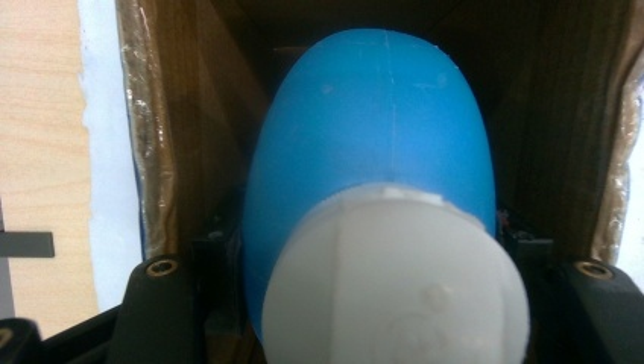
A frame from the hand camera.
[INFO] closer to viewer point (54, 275) vs the blue bottle located at (372, 152): the blue bottle located at (372, 152)
[INFO] range to point (13, 252): 256 millimeters
[INFO] estimated depth of point (46, 27): 229 millimeters
[INFO] depth margin point (19, 77) over point (410, 148): 164 millimeters
